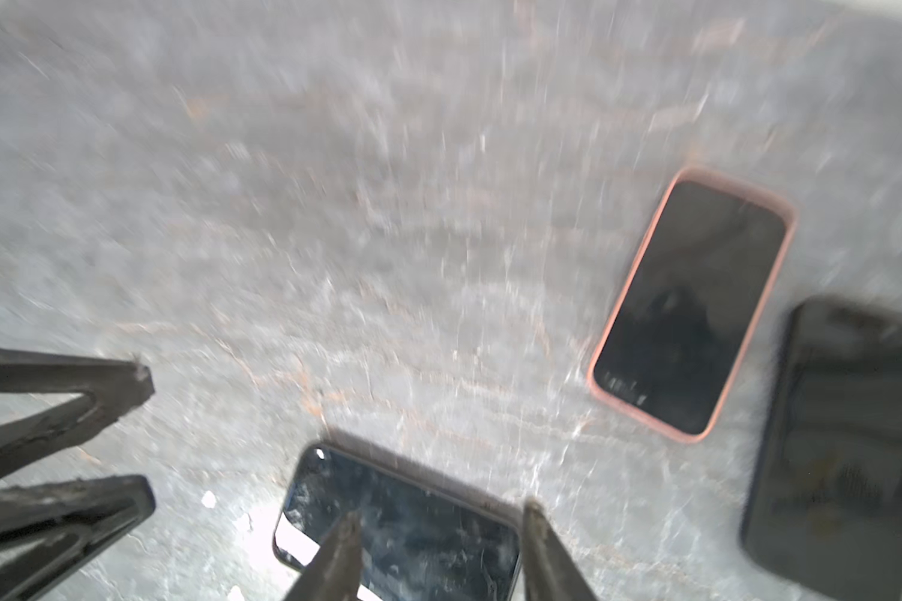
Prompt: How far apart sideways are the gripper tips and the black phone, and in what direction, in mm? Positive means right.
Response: +226

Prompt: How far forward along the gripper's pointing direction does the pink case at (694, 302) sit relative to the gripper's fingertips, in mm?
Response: 162

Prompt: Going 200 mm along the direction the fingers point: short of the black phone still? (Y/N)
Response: N.

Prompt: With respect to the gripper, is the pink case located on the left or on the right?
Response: right

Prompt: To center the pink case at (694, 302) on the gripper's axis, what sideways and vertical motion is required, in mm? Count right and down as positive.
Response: (+161, +25)

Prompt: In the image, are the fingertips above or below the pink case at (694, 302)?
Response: Below.

